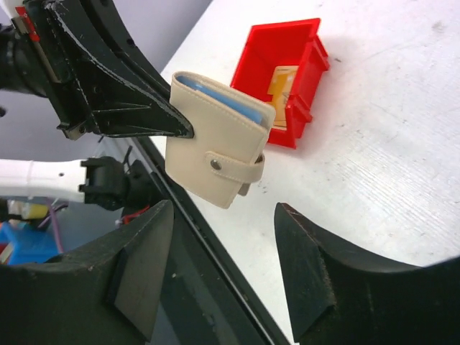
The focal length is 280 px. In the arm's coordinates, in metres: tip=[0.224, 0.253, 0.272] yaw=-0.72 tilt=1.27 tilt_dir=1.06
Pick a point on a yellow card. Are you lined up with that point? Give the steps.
Yellow card: pixel (283, 77)
Where the gripper would land, going straight down: (348, 244)
Gap right in the image ~ -0.066 m
Gap up in the image ~ 0.284 m
Image right, in the arm's axes = (cos(yaw), sin(yaw)) = (cos(-0.72), sin(-0.72)) = (0.752, -0.659)
Image up, in the arm's axes = (-sin(yaw), cos(yaw)) = (0.659, 0.752)
Move = gap right * image right + gap up * image up = -0.066 * (0.752, -0.659) + 0.284 * (0.659, 0.752) = (0.138, 0.257) m
Target = tip + move = (0.224, 0.253) + (0.138, 0.257) = (0.362, 0.510) m
Length of the move = sqrt(0.138**2 + 0.257**2) = 0.292 m
Lined up (within 0.02 m)? 0.292 >= 0.02, so no
